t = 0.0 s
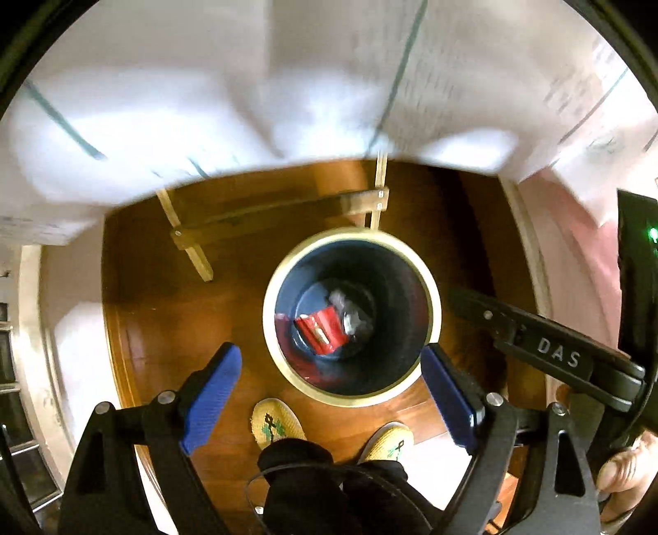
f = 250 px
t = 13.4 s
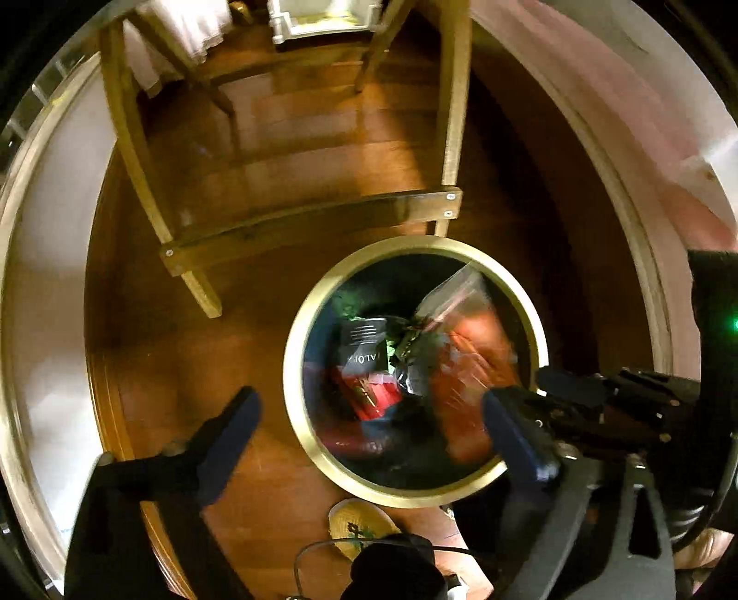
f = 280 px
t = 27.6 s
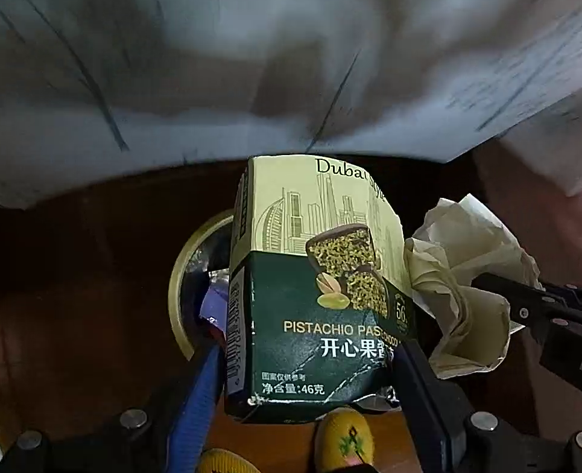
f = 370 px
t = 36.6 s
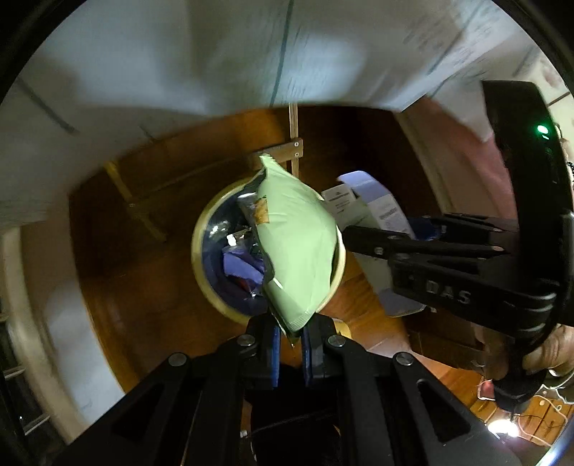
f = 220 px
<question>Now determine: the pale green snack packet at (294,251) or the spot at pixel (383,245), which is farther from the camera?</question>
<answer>the spot at pixel (383,245)</answer>
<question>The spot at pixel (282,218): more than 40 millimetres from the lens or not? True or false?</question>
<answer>true</answer>
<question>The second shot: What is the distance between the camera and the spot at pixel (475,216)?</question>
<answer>496 millimetres</answer>
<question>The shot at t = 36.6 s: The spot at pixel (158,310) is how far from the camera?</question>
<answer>500 millimetres</answer>
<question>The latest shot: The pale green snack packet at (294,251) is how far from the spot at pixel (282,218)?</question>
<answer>14 millimetres</answer>
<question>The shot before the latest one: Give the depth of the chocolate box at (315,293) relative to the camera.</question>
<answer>111 millimetres</answer>
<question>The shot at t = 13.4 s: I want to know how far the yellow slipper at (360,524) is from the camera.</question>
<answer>380 millimetres</answer>
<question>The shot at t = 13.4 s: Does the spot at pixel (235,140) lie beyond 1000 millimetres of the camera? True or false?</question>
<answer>false</answer>
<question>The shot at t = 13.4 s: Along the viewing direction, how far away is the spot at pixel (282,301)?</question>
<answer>439 millimetres</answer>
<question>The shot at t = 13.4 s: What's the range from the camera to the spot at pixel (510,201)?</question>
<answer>515 millimetres</answer>
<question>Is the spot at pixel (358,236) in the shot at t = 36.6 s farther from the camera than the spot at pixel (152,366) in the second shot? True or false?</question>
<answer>false</answer>
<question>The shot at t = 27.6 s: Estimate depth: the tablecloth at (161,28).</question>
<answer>107 millimetres</answer>
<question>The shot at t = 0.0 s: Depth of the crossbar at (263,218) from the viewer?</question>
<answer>405 millimetres</answer>
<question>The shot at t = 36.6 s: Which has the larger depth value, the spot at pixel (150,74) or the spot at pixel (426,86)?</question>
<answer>the spot at pixel (426,86)</answer>
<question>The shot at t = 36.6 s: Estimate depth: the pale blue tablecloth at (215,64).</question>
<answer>68 millimetres</answer>
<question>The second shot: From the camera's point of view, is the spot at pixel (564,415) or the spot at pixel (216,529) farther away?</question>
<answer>the spot at pixel (216,529)</answer>
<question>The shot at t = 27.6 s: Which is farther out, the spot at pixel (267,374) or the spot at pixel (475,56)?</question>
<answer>the spot at pixel (475,56)</answer>
